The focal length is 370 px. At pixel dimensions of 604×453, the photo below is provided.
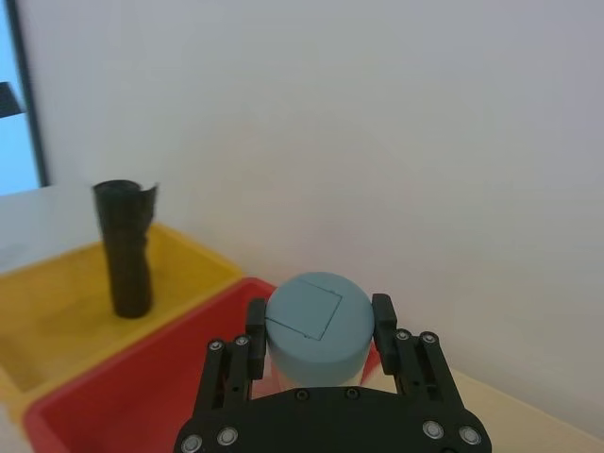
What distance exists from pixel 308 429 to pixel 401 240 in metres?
0.278

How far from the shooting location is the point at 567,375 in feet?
0.977

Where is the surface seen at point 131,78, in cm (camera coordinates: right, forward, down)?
(-25.9, 56.8, -22.8)

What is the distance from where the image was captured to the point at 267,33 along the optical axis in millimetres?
370

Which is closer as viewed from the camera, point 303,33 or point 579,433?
point 579,433

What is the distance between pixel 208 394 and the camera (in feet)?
0.414

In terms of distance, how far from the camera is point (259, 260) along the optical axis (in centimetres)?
50.9

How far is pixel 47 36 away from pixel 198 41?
455 millimetres

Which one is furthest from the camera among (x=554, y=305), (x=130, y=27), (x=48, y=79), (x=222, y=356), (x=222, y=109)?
(x=48, y=79)

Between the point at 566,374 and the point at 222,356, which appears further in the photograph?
the point at 566,374

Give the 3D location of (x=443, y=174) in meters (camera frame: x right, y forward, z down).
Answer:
(0.118, 0.306, -0.043)

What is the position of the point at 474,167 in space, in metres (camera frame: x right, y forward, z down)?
(0.135, 0.287, -0.046)

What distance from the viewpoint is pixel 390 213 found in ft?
1.168

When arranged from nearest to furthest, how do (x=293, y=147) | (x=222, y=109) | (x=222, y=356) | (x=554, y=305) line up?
(x=222, y=356) < (x=554, y=305) < (x=293, y=147) < (x=222, y=109)

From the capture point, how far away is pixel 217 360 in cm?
14.1

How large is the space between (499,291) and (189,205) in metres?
0.438

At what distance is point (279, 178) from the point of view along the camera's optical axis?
1.432ft

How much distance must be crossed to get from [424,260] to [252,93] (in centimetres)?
25.7

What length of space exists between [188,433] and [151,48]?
0.535m

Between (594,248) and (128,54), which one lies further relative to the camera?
(128,54)

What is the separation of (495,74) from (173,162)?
17.81 inches

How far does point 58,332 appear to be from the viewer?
397mm

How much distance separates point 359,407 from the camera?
0.108m
